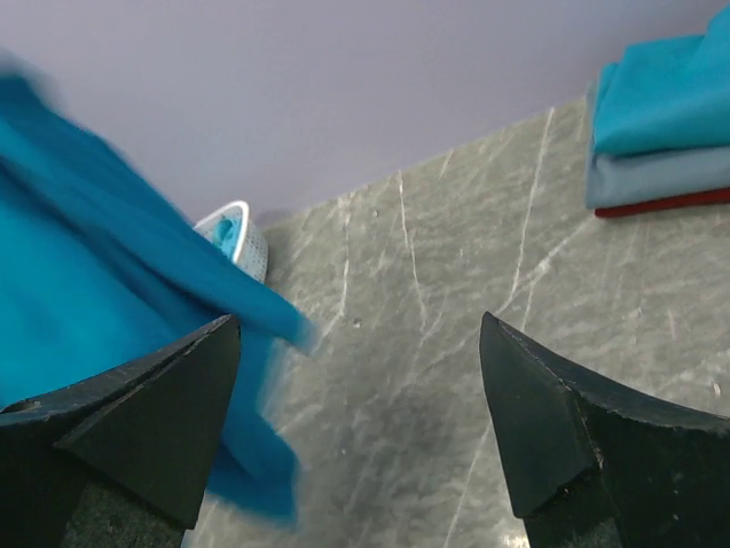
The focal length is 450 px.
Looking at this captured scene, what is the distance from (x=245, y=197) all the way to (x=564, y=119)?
21.84 inches

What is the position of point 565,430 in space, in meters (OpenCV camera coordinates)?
(0.036, 0.028, 0.081)

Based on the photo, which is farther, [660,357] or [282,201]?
[282,201]

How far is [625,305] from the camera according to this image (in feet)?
1.28

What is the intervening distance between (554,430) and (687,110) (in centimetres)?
39.1

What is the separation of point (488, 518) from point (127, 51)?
0.74 meters

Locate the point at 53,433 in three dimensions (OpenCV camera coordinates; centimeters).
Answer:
(-4.5, 2.3, 6.5)

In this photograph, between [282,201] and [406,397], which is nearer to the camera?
[406,397]

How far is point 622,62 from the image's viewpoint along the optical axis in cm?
46.5

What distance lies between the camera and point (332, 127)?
2.285 ft

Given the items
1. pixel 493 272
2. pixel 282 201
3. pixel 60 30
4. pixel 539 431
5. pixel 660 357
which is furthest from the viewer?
pixel 282 201

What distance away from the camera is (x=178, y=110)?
71.8 cm

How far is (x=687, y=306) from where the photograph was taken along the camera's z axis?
0.36 m

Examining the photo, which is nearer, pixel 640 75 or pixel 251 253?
pixel 640 75

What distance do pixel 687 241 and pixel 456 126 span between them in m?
0.36

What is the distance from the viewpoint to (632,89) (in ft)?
1.38

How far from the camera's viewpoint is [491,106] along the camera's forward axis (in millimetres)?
627

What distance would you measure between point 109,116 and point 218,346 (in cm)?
78.0

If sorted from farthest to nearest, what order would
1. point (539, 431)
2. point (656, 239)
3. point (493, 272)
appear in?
point (493, 272) > point (656, 239) > point (539, 431)

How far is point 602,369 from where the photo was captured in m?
0.37

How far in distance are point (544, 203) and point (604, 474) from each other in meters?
0.49

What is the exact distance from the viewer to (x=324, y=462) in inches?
18.50

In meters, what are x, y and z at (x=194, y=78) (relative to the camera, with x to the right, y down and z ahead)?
(-0.254, -0.291, 0.669)
